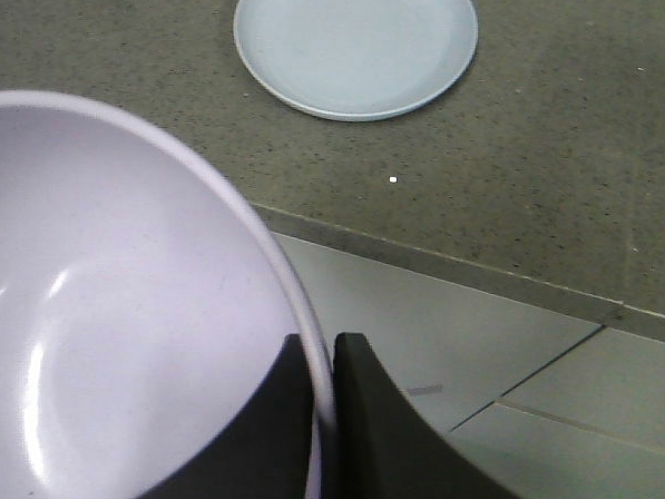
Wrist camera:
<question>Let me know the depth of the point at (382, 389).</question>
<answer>The estimated depth of the point at (382, 389) from the camera is 3.7 inches.</answer>
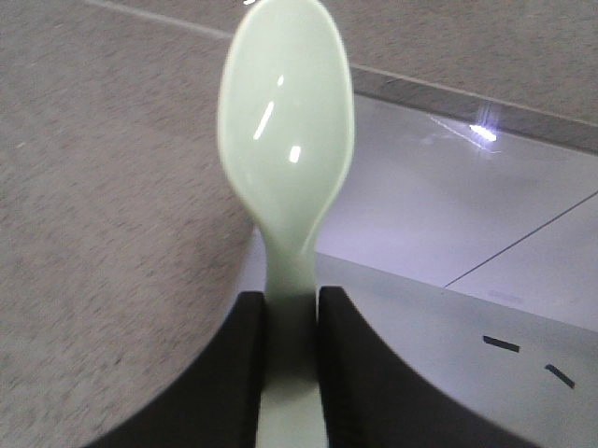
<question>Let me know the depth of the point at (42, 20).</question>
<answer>The estimated depth of the point at (42, 20) from the camera is 21.1 inches.</answer>
